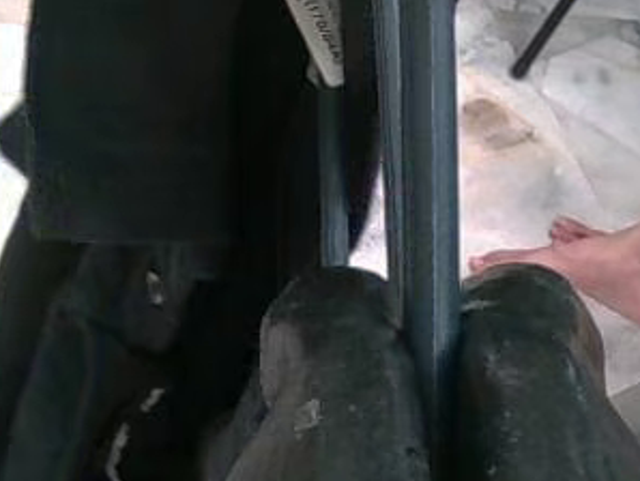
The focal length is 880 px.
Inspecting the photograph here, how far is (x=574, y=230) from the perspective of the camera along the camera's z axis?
113.1cm

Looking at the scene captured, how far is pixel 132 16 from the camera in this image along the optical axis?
0.172 m

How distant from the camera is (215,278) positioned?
0.214 meters

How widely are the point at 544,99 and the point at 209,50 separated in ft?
3.969

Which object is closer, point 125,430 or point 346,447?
point 346,447

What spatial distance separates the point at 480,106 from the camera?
1.275m

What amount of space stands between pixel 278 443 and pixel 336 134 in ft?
0.305

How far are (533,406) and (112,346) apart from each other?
19.4 centimetres

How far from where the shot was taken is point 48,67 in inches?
7.14

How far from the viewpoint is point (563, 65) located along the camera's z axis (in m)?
1.374

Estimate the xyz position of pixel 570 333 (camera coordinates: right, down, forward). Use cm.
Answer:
(2.3, 0.8, 7.7)

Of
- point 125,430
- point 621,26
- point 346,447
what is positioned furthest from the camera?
point 621,26

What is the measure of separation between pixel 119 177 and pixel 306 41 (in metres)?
0.058

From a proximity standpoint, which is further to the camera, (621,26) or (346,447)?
(621,26)

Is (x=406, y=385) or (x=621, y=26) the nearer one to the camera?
(x=406, y=385)

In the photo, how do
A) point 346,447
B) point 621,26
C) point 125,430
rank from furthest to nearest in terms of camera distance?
point 621,26 → point 125,430 → point 346,447

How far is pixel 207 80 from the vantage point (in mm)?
180

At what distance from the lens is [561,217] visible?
1.156 metres

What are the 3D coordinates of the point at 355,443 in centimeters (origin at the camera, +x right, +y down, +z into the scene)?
(0.3, 1.5, 6.5)

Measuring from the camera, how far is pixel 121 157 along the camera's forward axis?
7.48 inches

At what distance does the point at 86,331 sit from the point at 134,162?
7.5cm

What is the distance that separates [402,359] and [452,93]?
0.087 ft

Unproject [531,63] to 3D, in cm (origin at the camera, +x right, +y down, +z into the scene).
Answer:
(33.0, -27.5, 134.8)
